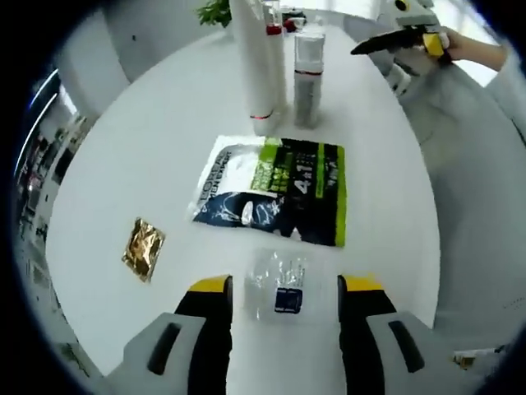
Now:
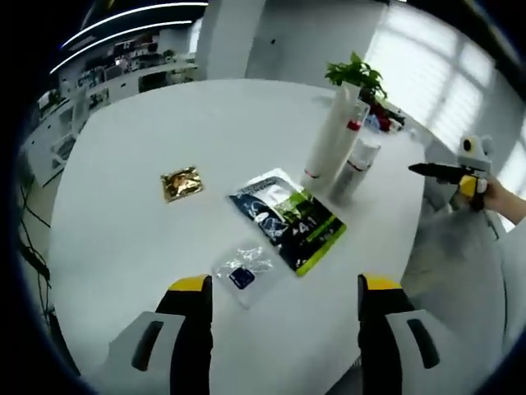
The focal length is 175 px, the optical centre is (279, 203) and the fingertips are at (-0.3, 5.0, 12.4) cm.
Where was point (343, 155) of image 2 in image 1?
[283, 71]
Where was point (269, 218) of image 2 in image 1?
[256, 207]
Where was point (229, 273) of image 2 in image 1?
[273, 308]
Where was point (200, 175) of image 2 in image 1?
[150, 223]
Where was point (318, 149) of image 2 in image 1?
[252, 82]
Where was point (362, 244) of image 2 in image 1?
[371, 155]
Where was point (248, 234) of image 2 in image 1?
[250, 245]
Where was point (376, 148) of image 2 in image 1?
[321, 39]
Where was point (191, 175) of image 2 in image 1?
[142, 230]
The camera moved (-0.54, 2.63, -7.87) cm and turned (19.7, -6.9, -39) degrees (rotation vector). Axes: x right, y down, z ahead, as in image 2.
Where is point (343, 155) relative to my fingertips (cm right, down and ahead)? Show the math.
Match in image 1: (283, 71)
Lens distortion: too large to triangulate
Depth ≈ 26.9 cm
Right of the camera ≈ 10.5 cm
Down from the camera ≈ -7.8 cm
From the fingertips = (right, down, depth) - fingertips = (10.5, -7.8, 26.9) - (-0.3, 5.0, 12.4) = (10.8, -12.8, 14.5) cm
Is that point where the fingertips would close? no
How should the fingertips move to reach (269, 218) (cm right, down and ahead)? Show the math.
Match in image 1: (256, 207)
Lens distortion: small
Corrected for the turn = (256, 207) rotated by (-19.7, 6.9, 39) degrees = (257, 256)
Disparity in y = 256 - 218 = 38 px
Pixels from centre = 256 - 203 = 53 px
Depth = (focal length × move down - pixels from centre × move ahead) / disparity = (175 × 2.63 - 53 × (-7.87)) / 38 = (460.25 - (-417.11)) / 38 = 877.36 / 38 = 23.1 cm
Right of the camera = (x - centre x) × depth / focal length = (269 - 279) × 23.1 / 175 = -1.3 cm
Down from the camera = (y - centre y) × depth / focal length = (218 - 203) × 23.1 / 175 = 2.0 cm
From the fingertips = (right, down, depth) - fingertips = (-1.3, 2.0, 23.1) - (-0.3, 5.0, 12.4) = (-1.0, -3.0, 10.7) cm
Is that point where the fingertips would close? no
